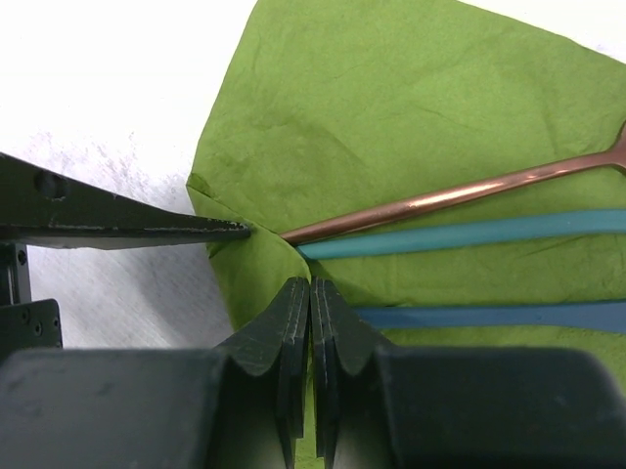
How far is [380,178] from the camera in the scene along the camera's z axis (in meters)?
0.15

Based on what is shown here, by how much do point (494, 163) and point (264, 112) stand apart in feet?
0.30

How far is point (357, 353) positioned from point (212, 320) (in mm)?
127

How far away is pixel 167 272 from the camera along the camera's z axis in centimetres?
19.4

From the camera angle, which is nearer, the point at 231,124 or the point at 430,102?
the point at 430,102

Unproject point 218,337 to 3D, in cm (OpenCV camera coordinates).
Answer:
(-4.5, 5.1, 18.7)

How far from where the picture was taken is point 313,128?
6.16 inches

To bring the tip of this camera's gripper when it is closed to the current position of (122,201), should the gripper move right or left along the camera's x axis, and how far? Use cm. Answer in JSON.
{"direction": "left", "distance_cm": 5.5}

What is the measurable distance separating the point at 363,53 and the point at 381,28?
1.1 cm

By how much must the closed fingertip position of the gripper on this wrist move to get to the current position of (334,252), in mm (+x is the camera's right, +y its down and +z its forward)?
(12, -11, 8)

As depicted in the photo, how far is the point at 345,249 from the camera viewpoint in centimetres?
15.5

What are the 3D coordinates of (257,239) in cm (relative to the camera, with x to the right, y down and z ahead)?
(-2.3, 0.3, 16.8)

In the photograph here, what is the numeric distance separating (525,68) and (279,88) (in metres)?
0.09

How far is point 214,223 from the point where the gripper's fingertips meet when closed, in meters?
0.04

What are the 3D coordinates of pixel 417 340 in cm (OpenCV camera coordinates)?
(4.2, 4.3, 15.4)

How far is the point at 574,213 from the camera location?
125 mm

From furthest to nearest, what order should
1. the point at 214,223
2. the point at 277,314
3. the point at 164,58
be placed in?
the point at 164,58 → the point at 214,223 → the point at 277,314

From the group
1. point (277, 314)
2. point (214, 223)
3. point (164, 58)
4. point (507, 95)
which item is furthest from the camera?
point (164, 58)

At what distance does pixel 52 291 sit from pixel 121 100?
12.3cm

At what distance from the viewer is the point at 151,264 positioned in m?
0.20

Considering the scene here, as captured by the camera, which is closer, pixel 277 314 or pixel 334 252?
pixel 277 314

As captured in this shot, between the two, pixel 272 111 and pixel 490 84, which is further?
pixel 272 111

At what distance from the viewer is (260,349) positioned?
0.08 metres

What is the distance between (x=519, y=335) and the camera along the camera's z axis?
0.14m

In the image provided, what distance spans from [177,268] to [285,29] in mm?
120

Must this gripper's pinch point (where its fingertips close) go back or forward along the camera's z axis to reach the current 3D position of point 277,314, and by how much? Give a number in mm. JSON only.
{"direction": "back", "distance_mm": 49}

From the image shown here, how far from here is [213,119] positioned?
6.79 inches
